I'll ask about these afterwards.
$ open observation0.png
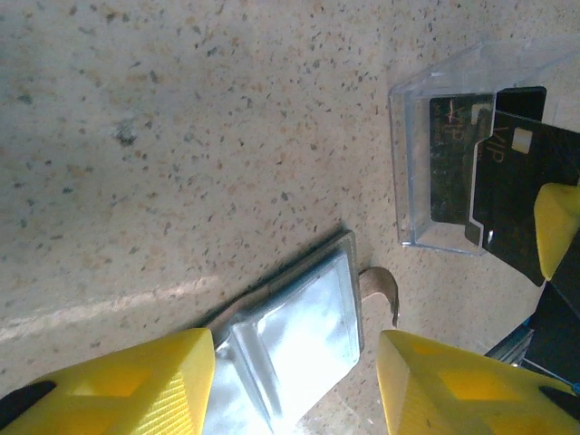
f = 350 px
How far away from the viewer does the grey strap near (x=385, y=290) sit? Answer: 24.7 cm from the camera.
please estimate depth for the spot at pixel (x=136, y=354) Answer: Its depth is about 7.3 cm.
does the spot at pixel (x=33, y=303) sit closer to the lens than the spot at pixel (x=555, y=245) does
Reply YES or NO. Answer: YES
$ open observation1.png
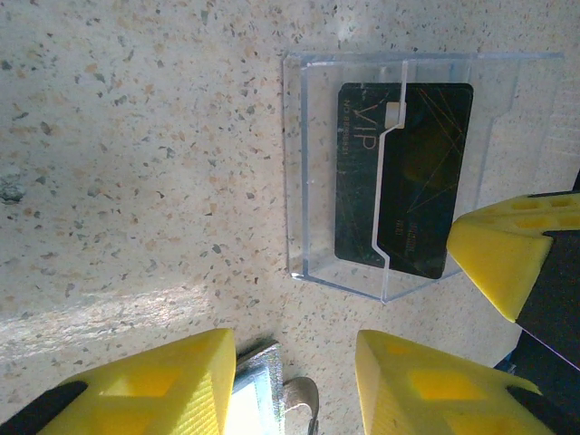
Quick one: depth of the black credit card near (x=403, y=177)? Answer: About 14.9 cm.
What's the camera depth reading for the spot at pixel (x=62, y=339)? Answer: The spot at pixel (x=62, y=339) sits about 11.9 cm away.
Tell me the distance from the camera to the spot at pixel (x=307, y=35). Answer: About 14.6 cm.
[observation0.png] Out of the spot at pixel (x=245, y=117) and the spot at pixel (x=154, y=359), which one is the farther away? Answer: That's the spot at pixel (x=245, y=117).
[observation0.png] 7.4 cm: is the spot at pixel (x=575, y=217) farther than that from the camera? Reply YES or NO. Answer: YES
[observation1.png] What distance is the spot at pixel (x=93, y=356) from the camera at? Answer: Maybe 12.8 cm.
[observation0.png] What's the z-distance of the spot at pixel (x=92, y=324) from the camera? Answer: Roughly 12.4 cm.
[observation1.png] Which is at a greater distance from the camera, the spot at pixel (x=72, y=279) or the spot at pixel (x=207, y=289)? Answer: The spot at pixel (x=207, y=289) is the farther one.
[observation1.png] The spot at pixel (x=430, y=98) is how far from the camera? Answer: 13.6 cm, roughly.
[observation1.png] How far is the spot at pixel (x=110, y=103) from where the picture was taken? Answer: About 10.8 cm.
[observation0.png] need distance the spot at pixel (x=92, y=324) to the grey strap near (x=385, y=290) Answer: Best guess: 18.4 cm.
